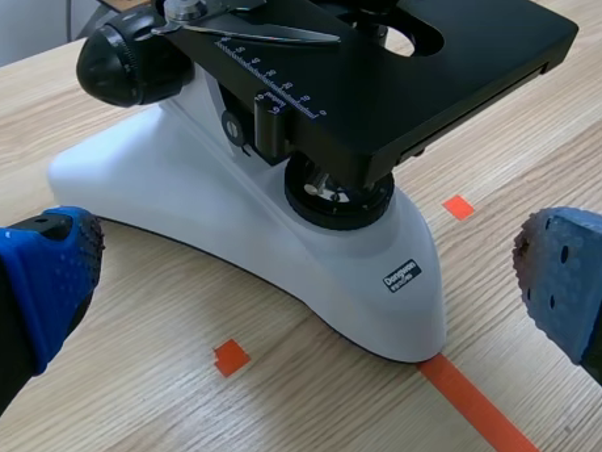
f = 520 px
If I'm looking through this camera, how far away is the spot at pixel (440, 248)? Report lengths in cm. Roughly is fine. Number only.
39
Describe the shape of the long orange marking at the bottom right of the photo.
It is a long, straight, narrow strip.
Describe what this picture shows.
A white and black microscope stands on a light wood-grain surface marked with orange-red tape, with blue gripper fingers at the left and right edges.
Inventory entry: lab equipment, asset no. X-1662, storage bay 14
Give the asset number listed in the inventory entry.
The asset number is X-1662.
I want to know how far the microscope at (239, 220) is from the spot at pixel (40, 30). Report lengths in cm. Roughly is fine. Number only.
132
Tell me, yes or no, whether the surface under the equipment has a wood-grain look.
Yes, the surface has a light wood-grain look.
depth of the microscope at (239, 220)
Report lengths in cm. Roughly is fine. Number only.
32
